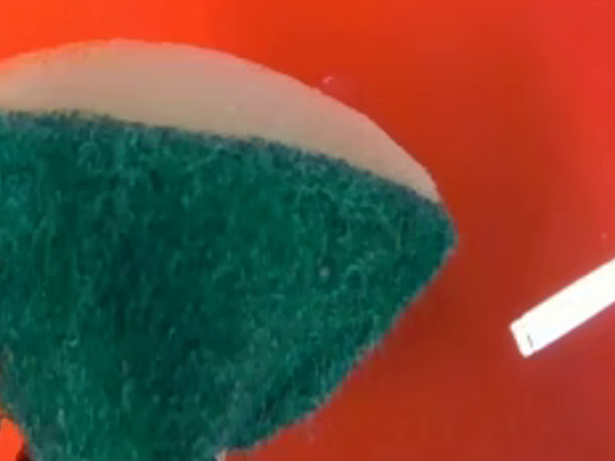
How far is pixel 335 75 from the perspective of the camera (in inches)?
6.54

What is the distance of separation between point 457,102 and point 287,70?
0.115 feet

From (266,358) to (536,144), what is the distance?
0.402 ft

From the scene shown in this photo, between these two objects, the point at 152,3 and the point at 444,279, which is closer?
the point at 152,3

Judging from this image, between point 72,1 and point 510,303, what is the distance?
4.19 inches

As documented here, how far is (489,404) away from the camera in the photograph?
19.1cm

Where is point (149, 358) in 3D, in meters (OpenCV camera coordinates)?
(-0.013, 0.010, 0.069)

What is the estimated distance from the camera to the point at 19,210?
6.7 centimetres

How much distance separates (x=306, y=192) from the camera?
74mm

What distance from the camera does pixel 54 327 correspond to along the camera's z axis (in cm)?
6.8

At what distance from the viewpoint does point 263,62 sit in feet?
0.528

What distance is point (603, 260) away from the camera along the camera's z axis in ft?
0.636

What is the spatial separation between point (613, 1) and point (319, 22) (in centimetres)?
6.1

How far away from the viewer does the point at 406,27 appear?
0.556 ft

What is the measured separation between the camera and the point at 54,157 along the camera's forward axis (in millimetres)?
67

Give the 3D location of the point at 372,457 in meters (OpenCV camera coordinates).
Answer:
(0.012, 0.045, 0.184)

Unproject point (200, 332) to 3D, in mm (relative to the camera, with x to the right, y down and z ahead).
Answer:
(-9, 8, 71)
